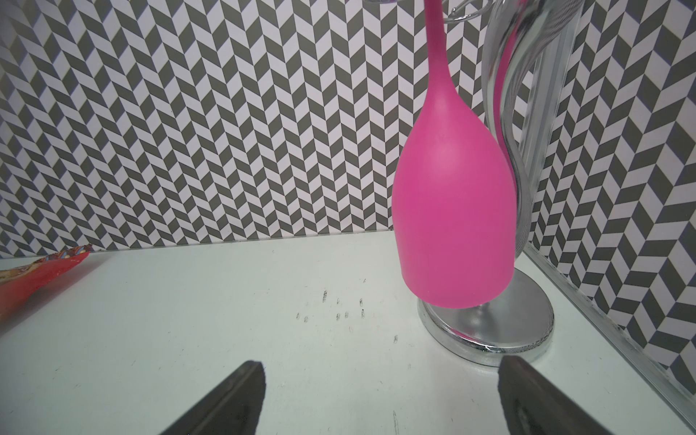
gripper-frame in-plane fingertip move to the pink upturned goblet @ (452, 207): Right by 1.8 inches, up by 1.5 inches.
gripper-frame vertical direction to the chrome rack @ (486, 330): Down.
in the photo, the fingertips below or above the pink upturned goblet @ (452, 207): Below.
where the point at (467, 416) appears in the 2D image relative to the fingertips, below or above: Below.
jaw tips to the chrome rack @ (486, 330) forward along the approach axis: 4.6 inches.
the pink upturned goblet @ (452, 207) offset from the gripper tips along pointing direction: 2.4 inches.
